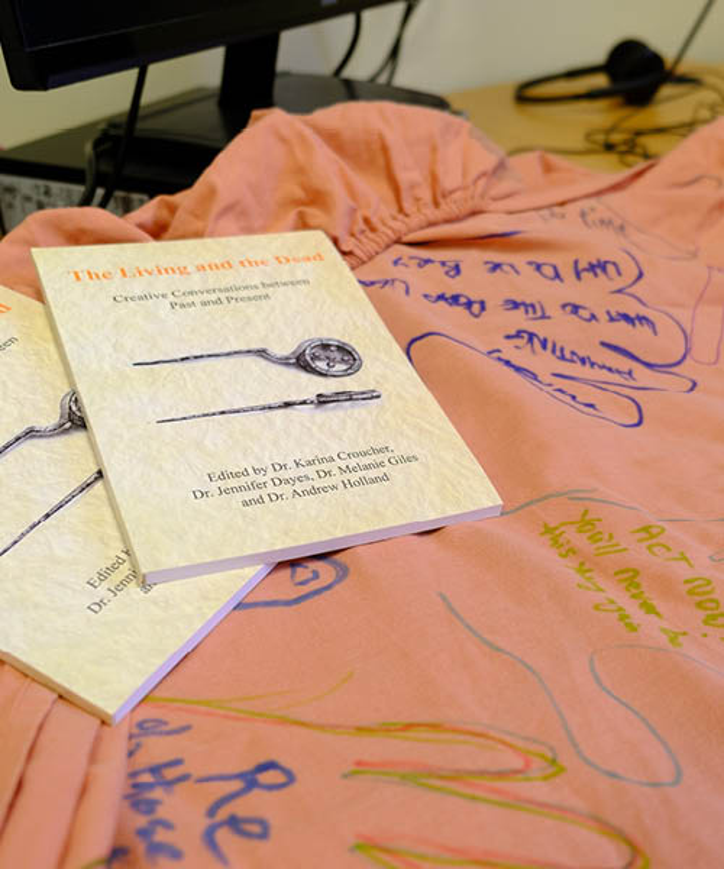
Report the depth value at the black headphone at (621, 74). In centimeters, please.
Approximately 123.3 centimeters.
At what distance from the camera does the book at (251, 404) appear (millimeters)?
It's roughly 630 millimeters from the lens.
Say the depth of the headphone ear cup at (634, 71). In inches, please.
48.1 inches.
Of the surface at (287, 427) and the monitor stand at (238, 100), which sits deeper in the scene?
The monitor stand at (238, 100).
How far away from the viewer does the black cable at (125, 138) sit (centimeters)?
Roughly 81.3 centimeters.
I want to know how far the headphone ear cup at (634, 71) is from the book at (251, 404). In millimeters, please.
Somewhere around 738 millimeters.
